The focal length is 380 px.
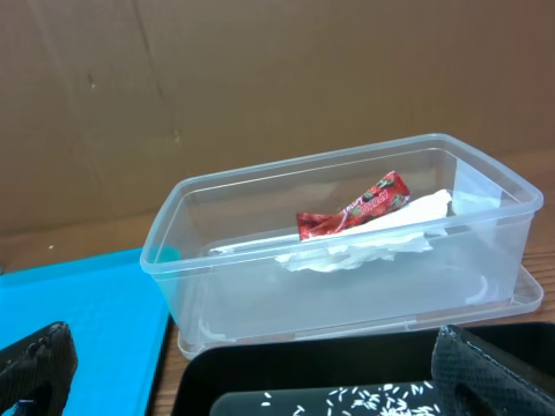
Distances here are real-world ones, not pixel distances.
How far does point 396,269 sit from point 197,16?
441mm

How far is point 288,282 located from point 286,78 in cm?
36.8

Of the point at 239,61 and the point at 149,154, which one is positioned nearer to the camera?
the point at 239,61

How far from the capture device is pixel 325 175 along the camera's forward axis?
45.5 centimetres

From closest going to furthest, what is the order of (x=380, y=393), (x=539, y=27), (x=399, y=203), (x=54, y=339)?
1. (x=54, y=339)
2. (x=380, y=393)
3. (x=399, y=203)
4. (x=539, y=27)

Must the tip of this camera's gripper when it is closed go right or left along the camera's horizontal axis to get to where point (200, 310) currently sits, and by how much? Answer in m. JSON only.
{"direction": "left", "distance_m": 0.059}

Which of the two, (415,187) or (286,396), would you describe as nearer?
(286,396)

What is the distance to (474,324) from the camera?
1.058ft

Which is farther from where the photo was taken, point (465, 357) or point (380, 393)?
point (380, 393)

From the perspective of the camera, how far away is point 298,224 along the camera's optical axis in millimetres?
469

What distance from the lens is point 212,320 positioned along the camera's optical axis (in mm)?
325

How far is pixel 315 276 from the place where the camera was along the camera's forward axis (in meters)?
0.30

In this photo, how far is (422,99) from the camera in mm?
589

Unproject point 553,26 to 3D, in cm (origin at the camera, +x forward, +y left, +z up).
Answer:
(55.1, -38.8, 25.7)

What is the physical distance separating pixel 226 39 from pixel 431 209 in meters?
0.37

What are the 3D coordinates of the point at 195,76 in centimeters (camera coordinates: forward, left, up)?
(56.1, 12.4, 20.0)

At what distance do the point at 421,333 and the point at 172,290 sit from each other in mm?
191

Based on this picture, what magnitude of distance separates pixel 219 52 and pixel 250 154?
0.16 metres

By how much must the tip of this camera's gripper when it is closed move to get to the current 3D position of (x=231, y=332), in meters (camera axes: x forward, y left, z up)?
(0.240, 0.035, -0.077)

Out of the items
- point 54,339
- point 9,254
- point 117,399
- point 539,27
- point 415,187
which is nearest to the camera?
point 54,339

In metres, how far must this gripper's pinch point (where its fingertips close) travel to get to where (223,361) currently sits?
0.21

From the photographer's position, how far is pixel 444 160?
433 millimetres

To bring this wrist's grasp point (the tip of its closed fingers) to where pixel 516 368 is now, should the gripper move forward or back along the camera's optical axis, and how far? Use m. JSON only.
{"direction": "back", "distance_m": 0.022}

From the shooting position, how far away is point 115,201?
2.123 ft

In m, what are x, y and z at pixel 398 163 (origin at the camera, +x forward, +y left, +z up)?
(0.451, -0.141, 0.053)

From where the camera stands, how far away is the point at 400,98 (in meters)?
0.59

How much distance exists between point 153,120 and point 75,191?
0.20 m
